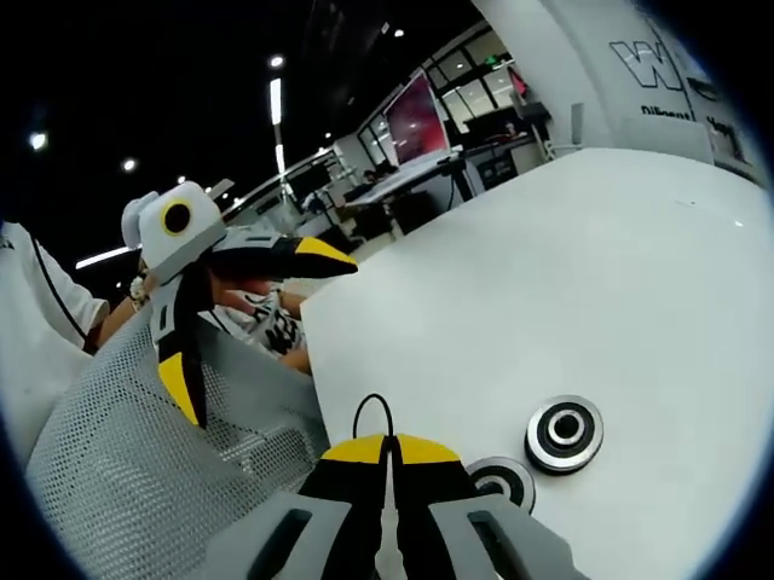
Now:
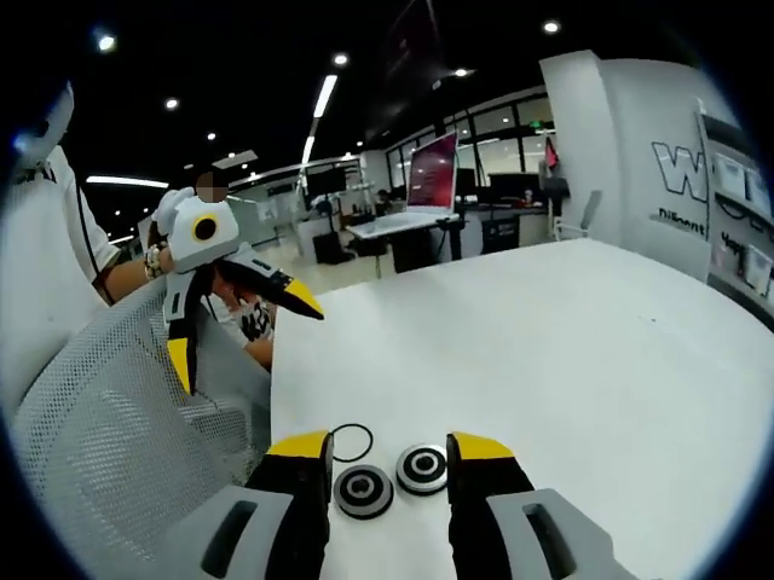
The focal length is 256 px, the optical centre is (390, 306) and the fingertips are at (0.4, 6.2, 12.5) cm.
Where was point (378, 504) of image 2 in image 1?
[527, 503]
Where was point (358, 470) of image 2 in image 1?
[475, 469]
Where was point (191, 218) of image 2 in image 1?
[157, 210]
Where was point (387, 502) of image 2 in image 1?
[532, 498]
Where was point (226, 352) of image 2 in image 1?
[254, 368]
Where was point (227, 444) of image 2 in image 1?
[289, 472]
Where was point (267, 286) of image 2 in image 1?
[274, 258]
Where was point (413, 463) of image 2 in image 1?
[550, 429]
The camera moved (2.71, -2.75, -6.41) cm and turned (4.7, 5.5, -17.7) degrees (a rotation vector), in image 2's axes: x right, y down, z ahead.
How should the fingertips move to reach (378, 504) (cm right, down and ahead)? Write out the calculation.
In image 1: (527, 503)
Lens distortion: too large to triangulate
Depth by eye ≈ 13.7 cm
Right of the camera ≈ -0.8 cm
Down from the camera ≈ 13.6 cm
From the fingertips = (right, down, depth) - fingertips = (-0.8, 13.6, 13.7) - (0.4, 6.2, 12.5) = (-1.2, 7.4, 1.2) cm
Between the fingers? no
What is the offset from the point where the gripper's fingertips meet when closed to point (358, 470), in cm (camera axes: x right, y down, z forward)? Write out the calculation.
In image 1: (475, 469)
Lens distortion: too large to triangulate
Depth by eye ≈ 16.1 cm
Right of the camera ≈ -2.4 cm
Down from the camera ≈ 12.2 cm
From the fingertips = (right, down, depth) - fingertips = (-2.4, 12.2, 16.1) - (0.4, 6.2, 12.5) = (-2.8, 6.0, 3.6) cm
Between the fingers? no
